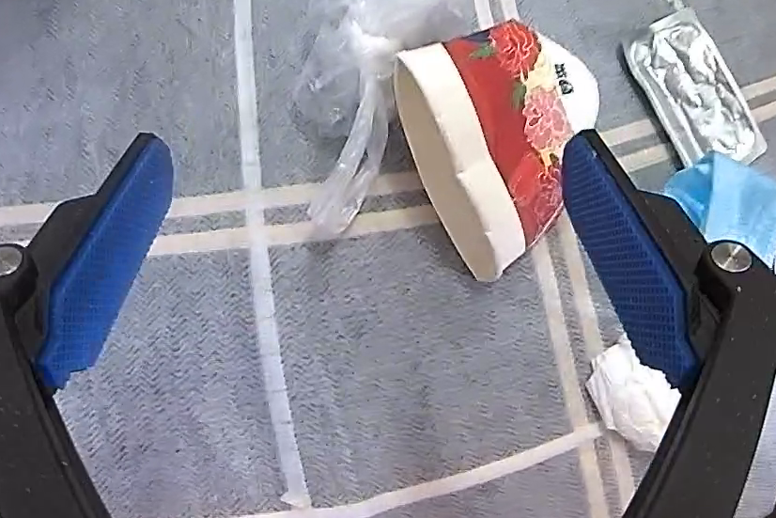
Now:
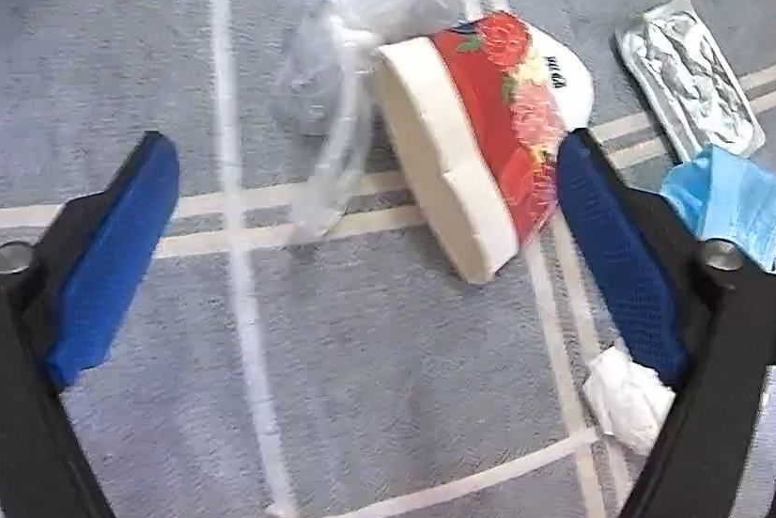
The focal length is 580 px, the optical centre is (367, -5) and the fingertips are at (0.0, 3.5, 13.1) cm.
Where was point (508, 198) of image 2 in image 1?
[517, 199]
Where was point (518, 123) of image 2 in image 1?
[527, 127]
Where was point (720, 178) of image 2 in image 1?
[721, 183]
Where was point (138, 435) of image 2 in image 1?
[156, 425]
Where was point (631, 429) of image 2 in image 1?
[633, 424]
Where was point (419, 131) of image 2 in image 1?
[434, 133]
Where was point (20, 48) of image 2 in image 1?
[44, 50]
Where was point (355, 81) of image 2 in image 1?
[373, 85]
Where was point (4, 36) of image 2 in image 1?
[28, 38]
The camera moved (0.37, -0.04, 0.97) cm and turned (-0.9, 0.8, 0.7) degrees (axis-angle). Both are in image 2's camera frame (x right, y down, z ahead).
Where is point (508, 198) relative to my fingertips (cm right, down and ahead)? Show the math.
In image 1: (517, 199)
Lens distortion: too large to triangulate
Depth ≈ 19.2 cm
Right of the camera ≈ 5.0 cm
Down from the camera ≈ 7.2 cm
Offset = (right, down, depth) − fingertips = (5.0, 7.2, 19.2) − (0.0, 3.5, 13.1) = (5.0, 3.7, 6.1) cm
Would the fingertips close on that exact spot? no
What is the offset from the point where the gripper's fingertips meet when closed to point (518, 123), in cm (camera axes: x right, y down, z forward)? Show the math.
In image 1: (527, 127)
Lens distortion: small
With the camera's turn undone = (527, 127) rotated by (0.9, -0.8, -0.7) degrees = (519, 115)
Parallax in y = 115 − 123 = -8 px, too small to triangulate
Depth ≈ 20.3 cm
Right of the camera ≈ 5.5 cm
Down from the camera ≈ 4.7 cm
Offset = (right, down, depth) − fingertips = (5.5, 4.7, 20.3) − (0.0, 3.5, 13.1) = (5.5, 1.2, 7.2) cm
Would the fingertips close on that exact spot? no
